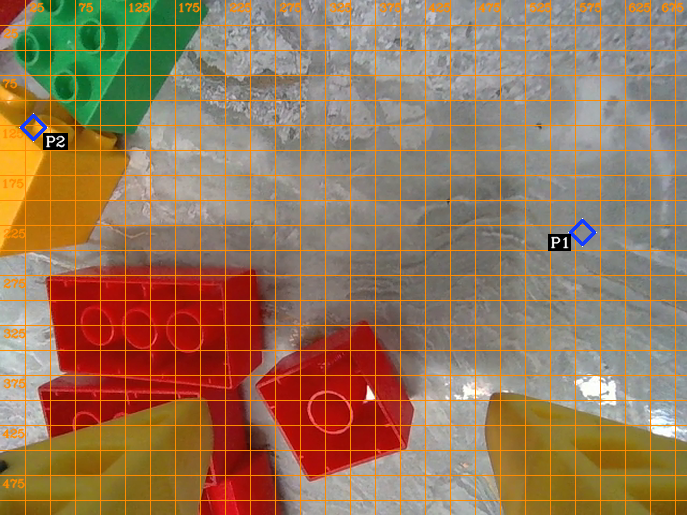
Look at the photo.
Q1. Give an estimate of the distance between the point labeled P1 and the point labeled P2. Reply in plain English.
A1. The vector from the point labeled P1 to the point labeled P2 has a length of 0.152 m.

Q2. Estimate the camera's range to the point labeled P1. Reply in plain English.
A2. The point labeled P1 sits 0.109 m from the camera.

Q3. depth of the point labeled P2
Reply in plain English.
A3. The point labeled P2 has a depth from the camera of 0.115 m.

